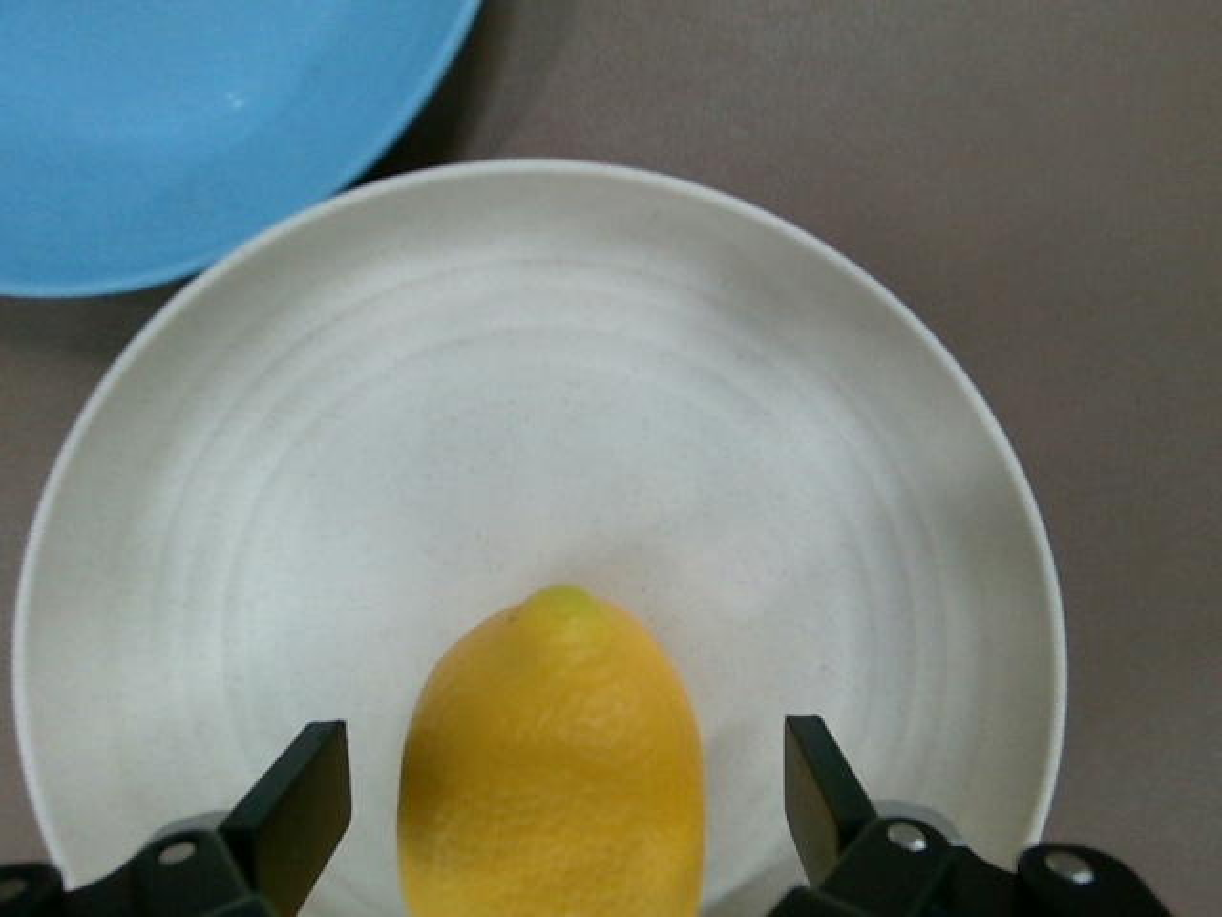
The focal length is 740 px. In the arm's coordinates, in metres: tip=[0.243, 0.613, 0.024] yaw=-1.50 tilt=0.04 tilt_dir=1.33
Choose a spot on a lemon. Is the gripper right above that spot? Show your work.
Lemon: at (554, 791)
Where the gripper would land: (567, 730)
Offset right in the image ≈ 0.001 m
Offset up in the image ≈ 0.004 m
Image right, in the arm's axes = (cos(yaw), sin(yaw)) = (cos(-1.50), sin(-1.50)) = (0.071, -0.997)
Image up, in the arm's axes = (-sin(yaw), cos(yaw)) = (0.997, 0.071)
Move = offset right · image right + offset up · image up = 0.001 · (0.071, -0.997) + 0.004 · (0.997, 0.071) = (0.004, -0.001) m
New position = tip + move = (0.243, 0.613) + (0.004, -0.001) = (0.247, 0.612) m
Length of the move = √(0.004² + (-0.001)²) = 0.004 m
Lined up (within 0.02 m)? 0.004 < 0.02, so yes
